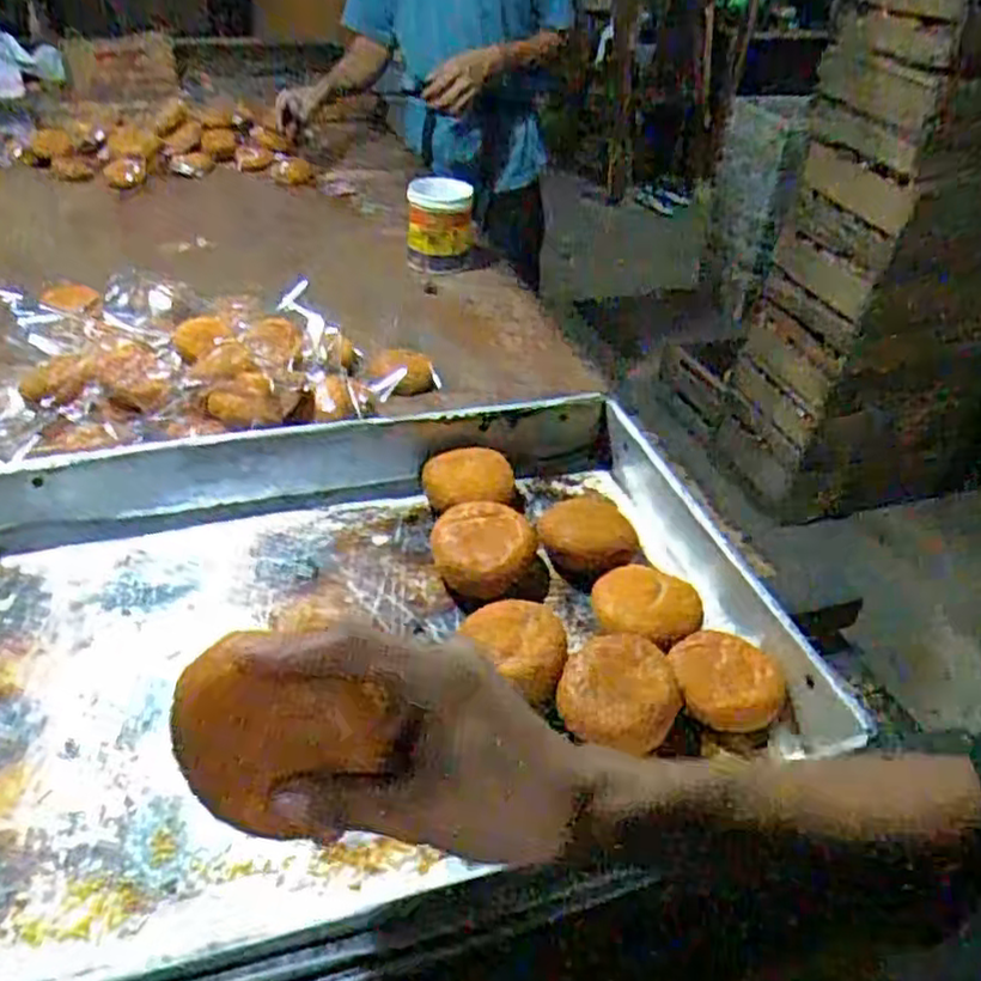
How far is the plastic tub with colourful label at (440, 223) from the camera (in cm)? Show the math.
Opposite edges: (440, 176), (440, 271)
Physical size ≈ 16.2 cm
Size in pixels = 271 - 176 = 95 px
Focal length ≈ 830 px
Distance from the camera = focal length * physical size / size in pixels = 830 * 16.2 / 95 = 141.5 cm
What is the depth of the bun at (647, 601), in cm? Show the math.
Opposite edges: (591, 589), (703, 620)
Physical size ≈ 8.8 cm
Size in pixels = sqrt((703 - 591)^2 + (620 - 589)^2) = 116 px
Distance from the camera = focal length * physical size / size in pixels = 830 * 8.8 / 116 = 63.0 cm
